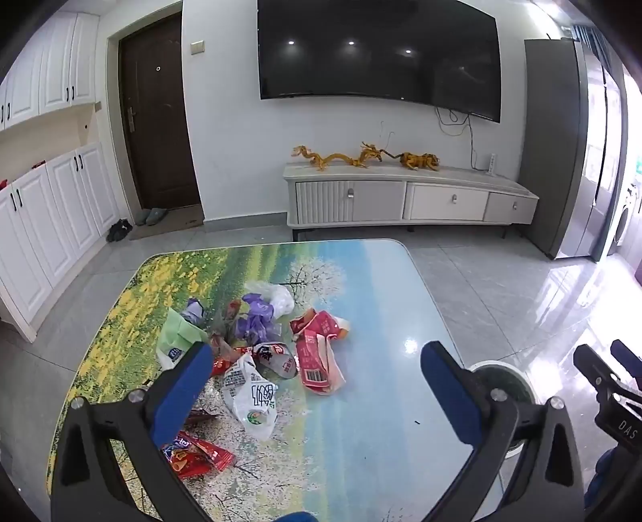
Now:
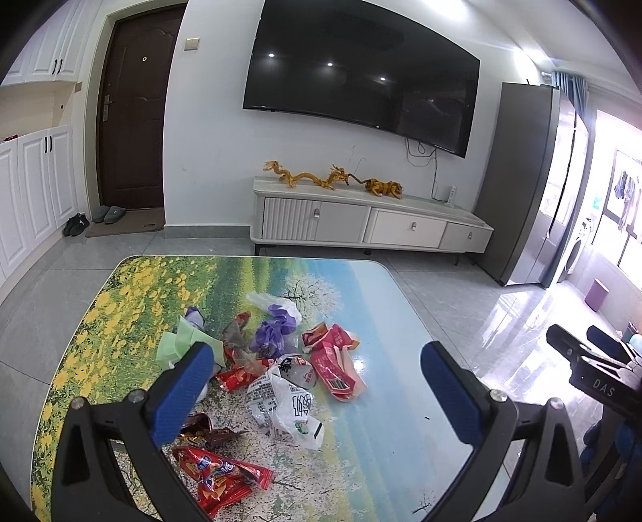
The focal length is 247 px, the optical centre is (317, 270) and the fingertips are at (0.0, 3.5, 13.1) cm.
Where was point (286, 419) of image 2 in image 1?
[242, 407]
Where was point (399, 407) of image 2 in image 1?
[385, 405]
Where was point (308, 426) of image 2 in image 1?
[266, 417]
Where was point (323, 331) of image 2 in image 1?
[310, 318]
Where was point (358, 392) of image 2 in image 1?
[335, 386]
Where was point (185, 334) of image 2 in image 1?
[174, 324]
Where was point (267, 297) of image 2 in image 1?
[263, 285]
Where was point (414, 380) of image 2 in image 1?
[410, 375]
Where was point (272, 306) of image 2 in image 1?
[250, 295]
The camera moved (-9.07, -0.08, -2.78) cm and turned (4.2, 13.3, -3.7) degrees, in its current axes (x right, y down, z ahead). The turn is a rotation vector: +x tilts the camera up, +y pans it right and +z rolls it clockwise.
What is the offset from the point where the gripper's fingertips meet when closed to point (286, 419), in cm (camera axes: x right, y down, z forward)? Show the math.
Same point in image 1: (242, 407)
Lens distortion: too large to triangulate
Estimated depth ≈ 19.1 cm
Right of the camera ≈ -2.8 cm
Down from the camera ≈ 13.2 cm
Offset = (right, down, depth) - fingertips = (-2.8, 13.2, 19.1) - (0.0, 3.5, 13.1) = (-2.8, 9.7, 6.0) cm
Would closing now pinch that exact spot? no
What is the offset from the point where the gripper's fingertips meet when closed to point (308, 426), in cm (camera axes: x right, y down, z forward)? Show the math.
Same point in image 1: (266, 417)
Lens distortion: too large to triangulate
Estimated depth ≈ 18.8 cm
Right of the camera ≈ -0.8 cm
Down from the camera ≈ 13.8 cm
Offset = (right, down, depth) - fingertips = (-0.8, 13.8, 18.8) - (0.0, 3.5, 13.1) = (-0.8, 10.3, 5.7) cm
Would closing now pinch that exact spot? no
